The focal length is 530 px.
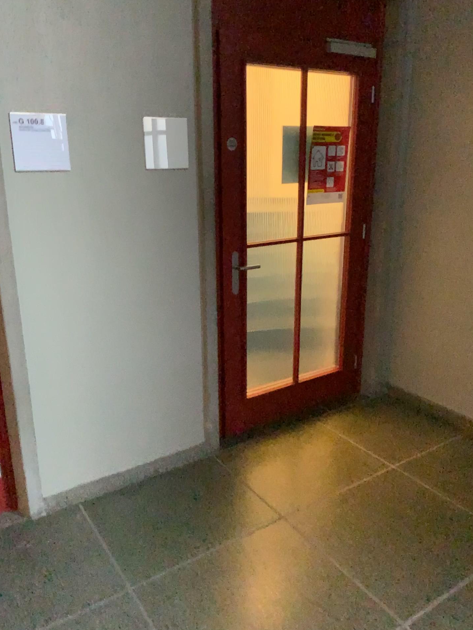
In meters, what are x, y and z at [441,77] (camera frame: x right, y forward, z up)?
(1.13, 2.88, 1.31)

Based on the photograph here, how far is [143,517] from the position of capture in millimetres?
2382

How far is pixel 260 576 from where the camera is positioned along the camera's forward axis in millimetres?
2035

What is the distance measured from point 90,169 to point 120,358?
0.85 meters

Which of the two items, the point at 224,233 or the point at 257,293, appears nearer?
the point at 224,233

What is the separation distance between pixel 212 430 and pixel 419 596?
1257 mm

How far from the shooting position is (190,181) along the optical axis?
2454 millimetres

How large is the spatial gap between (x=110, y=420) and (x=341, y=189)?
5.95ft

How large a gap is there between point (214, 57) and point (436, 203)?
1509mm

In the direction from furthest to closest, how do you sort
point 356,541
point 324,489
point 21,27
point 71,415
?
point 324,489 → point 71,415 → point 356,541 → point 21,27

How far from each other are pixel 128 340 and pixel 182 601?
1105 millimetres

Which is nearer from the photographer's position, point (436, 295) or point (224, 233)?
point (224, 233)

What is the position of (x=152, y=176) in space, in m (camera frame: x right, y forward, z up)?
(-0.37, 2.34, 0.62)

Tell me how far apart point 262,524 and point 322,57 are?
235 centimetres

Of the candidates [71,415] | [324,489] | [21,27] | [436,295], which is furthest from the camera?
[436,295]

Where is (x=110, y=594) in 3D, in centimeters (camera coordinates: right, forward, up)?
(-46, 195, -103)

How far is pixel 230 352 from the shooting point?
9.31 ft

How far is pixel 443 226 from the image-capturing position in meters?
3.03

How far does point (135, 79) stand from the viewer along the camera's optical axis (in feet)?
7.21

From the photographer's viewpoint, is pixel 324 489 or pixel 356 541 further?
pixel 324 489

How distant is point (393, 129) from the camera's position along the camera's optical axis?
125 inches

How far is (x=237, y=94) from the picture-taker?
253 centimetres

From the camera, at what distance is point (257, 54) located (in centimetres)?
255
